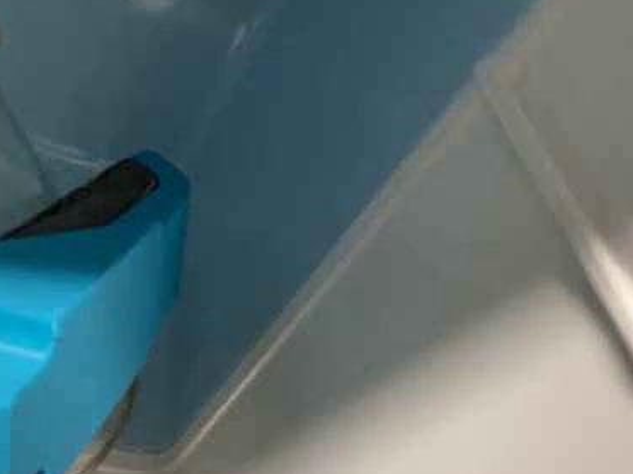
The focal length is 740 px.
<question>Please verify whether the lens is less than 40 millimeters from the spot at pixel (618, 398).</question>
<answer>No</answer>
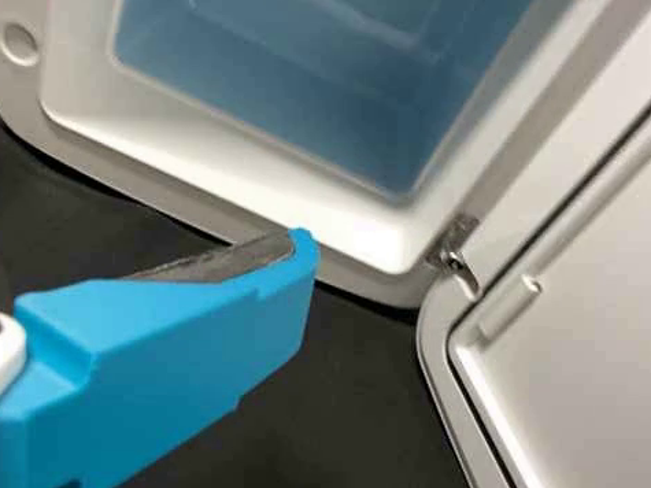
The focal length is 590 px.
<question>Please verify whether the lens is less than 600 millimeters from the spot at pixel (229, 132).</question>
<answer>Yes</answer>
